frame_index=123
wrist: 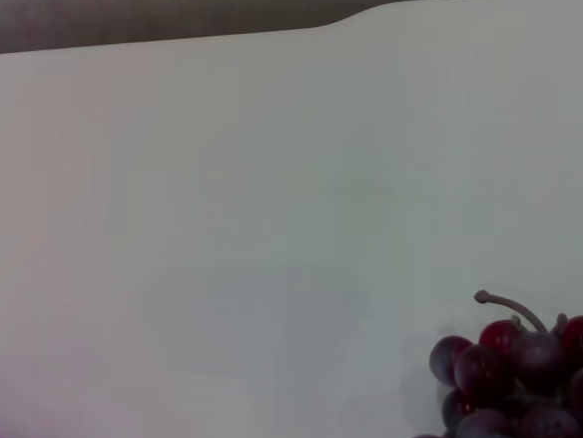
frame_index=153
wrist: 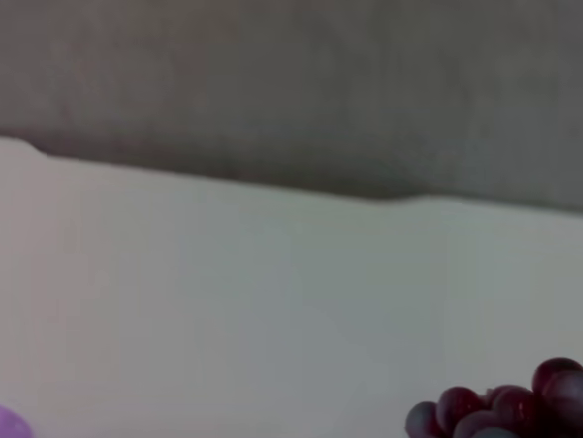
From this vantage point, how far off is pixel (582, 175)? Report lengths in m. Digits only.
0.479
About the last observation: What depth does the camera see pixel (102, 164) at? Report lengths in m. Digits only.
0.620
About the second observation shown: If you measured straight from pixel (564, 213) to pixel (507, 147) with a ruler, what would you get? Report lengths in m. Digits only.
0.076
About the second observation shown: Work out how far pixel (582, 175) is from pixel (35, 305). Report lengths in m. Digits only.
0.416
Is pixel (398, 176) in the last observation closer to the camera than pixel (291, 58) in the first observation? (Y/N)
N
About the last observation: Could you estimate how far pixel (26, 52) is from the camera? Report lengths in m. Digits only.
0.573
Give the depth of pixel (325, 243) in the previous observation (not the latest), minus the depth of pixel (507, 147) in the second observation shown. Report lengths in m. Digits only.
-0.172
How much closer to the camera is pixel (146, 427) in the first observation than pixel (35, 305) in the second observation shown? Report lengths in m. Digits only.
0.142
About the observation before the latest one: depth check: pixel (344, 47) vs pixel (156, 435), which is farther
pixel (344, 47)
